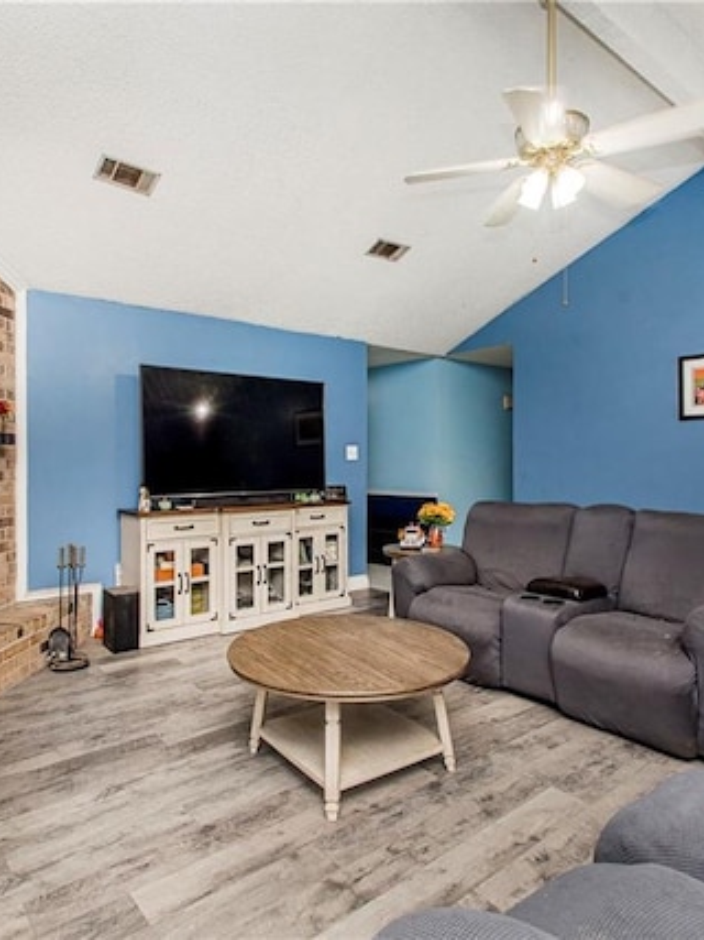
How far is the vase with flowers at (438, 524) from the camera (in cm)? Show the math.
Edges: (436, 500), (436, 549)
Real size ~ 34.7 cm
Size in the image = 549 - 500 = 49 px
Focal length ~ 580 px
Depth = focal length * real size / size in the image = 580 * 34.7 / 49 = 410.7 cm
